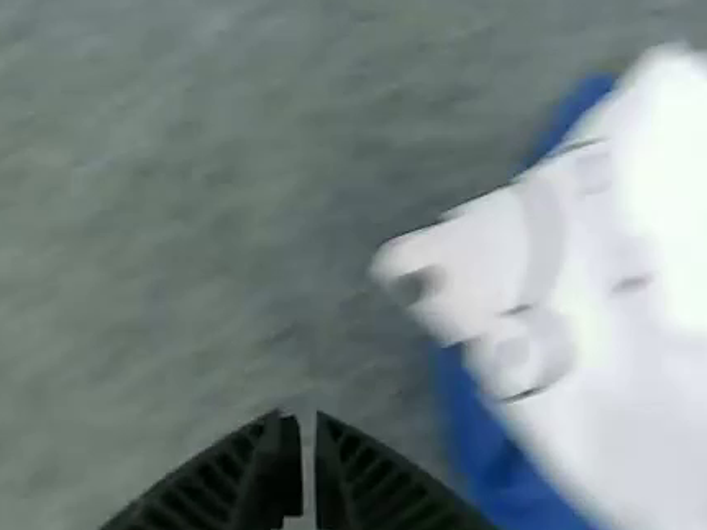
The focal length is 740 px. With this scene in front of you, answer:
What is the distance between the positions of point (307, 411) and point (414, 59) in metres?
0.144

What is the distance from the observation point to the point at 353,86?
0.299 metres

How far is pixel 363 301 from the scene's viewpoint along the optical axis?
0.276 meters

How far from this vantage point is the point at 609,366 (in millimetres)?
217

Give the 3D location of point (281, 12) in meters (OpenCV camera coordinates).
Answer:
(-0.029, -0.102, 0.309)

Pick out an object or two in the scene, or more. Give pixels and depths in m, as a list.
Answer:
- blue shirt [529, 496]: 0.234 m

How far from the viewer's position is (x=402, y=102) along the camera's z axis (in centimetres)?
29.6

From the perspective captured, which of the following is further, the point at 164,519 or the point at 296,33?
the point at 296,33

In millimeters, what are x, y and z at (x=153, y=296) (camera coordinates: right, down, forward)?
(-76, 12, 281)

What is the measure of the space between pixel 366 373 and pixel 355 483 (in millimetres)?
159

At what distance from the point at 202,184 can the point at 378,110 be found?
74mm

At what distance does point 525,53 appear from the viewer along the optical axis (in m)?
0.299

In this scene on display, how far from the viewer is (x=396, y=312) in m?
0.273

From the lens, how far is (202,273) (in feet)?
0.927

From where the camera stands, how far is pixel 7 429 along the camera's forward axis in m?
0.269

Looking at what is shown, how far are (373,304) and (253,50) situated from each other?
0.380 ft

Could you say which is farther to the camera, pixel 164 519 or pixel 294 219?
pixel 294 219

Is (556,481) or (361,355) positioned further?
(361,355)
